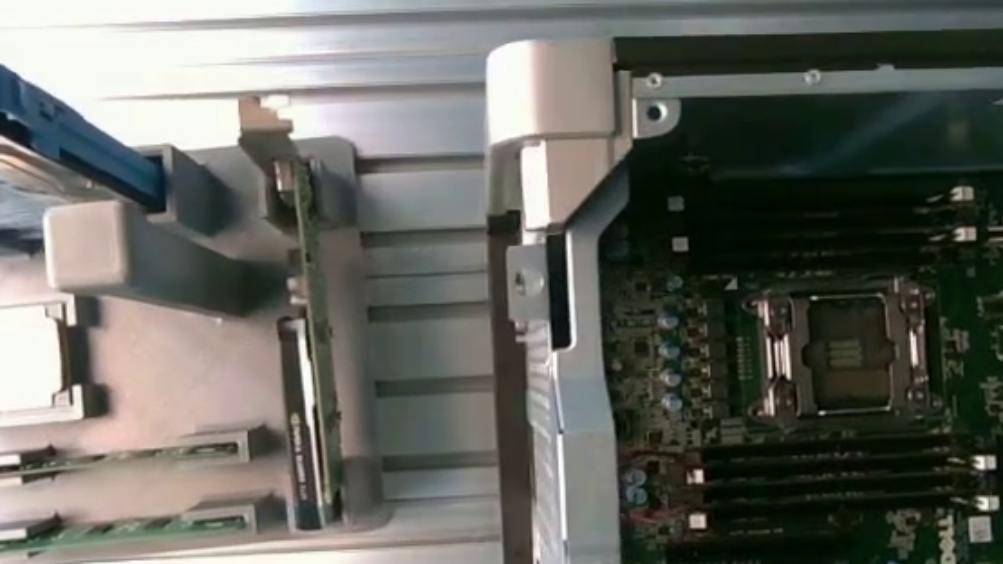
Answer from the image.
Can the hand, opened 10 centimeters, get around the CPU socket near 843,346?
(A) No (B) Yes
B
How far does the CPU socket near 843,346 lie from the point of view of this shot?
(A) 36.5 centimeters (B) 21.0 centimeters (C) 63.4 centimeters
A
